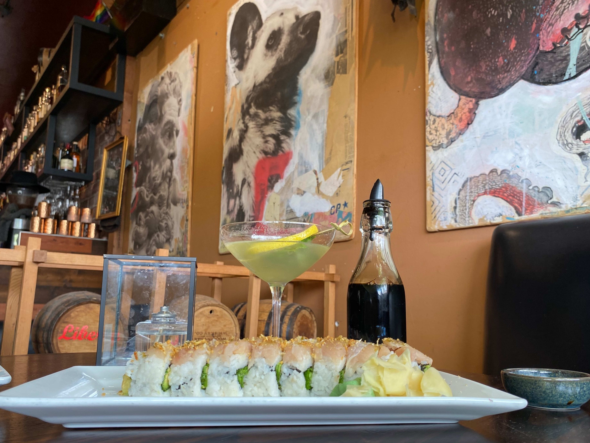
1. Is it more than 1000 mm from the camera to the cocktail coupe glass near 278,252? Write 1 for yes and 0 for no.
0
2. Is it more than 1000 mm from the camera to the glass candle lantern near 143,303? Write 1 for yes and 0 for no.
0
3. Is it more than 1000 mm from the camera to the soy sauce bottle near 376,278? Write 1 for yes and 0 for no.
0
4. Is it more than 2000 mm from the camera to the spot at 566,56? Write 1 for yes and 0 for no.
0
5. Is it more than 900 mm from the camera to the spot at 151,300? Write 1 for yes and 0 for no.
0
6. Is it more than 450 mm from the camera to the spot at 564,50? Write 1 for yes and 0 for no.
1
